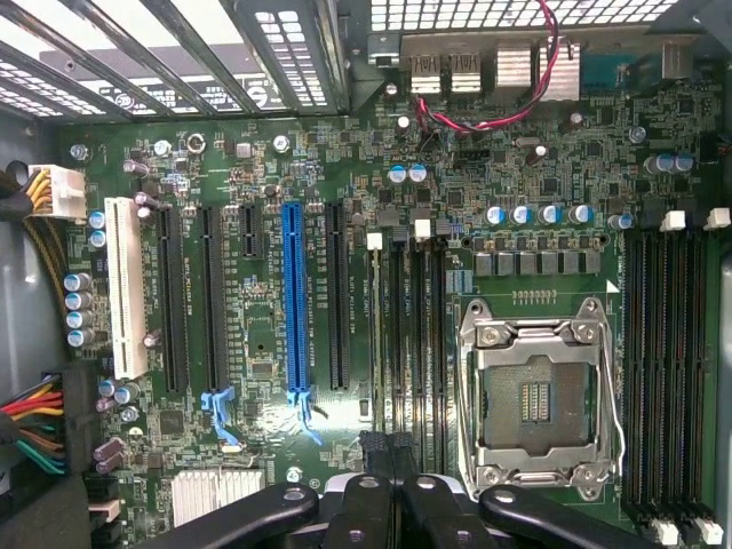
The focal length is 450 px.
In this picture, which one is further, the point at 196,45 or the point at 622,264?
the point at 622,264

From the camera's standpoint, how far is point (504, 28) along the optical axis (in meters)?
0.178

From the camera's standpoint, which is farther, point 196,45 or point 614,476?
point 614,476

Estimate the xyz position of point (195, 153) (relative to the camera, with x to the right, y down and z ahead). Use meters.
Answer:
(-0.083, -0.062, 0.219)

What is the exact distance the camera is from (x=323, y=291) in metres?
0.223

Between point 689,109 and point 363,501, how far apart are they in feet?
0.775

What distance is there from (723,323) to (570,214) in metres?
0.094

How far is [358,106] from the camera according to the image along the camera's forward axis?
0.218 m

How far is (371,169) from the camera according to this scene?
219 mm

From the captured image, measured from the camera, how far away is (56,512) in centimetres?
18.9

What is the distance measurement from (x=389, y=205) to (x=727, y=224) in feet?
0.501

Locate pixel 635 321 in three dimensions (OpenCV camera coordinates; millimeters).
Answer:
(131, 20, 216)

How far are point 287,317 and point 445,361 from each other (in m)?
0.080

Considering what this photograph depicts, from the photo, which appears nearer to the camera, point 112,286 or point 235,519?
point 235,519

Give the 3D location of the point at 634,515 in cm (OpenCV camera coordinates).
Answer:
(13.2, 11.6, 21.8)

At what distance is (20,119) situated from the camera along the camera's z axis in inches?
8.01

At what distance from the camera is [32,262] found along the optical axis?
0.698ft

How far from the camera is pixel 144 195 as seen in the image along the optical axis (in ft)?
0.691

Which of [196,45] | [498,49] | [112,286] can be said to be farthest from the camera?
[112,286]

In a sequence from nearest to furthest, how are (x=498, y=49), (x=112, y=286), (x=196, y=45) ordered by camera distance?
(x=196, y=45) < (x=498, y=49) < (x=112, y=286)

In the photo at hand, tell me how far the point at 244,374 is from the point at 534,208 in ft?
0.543

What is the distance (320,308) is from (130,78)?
125 mm

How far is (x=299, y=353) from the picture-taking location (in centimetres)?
21.7
